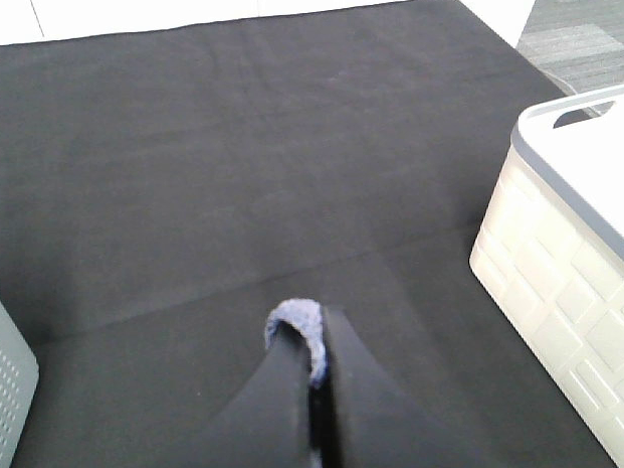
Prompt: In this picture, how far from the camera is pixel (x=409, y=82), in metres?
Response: Approx. 0.863 metres

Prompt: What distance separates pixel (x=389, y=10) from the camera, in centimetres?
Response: Approx. 102.2 centimetres

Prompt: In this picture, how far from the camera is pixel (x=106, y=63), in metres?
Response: Approx. 0.842 metres

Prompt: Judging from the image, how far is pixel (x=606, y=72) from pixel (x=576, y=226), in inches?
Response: Approx. 83.6 inches

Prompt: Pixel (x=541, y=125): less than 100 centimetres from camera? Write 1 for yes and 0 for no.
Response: 1

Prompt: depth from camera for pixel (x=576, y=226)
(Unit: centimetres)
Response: Approx. 43.6 centimetres

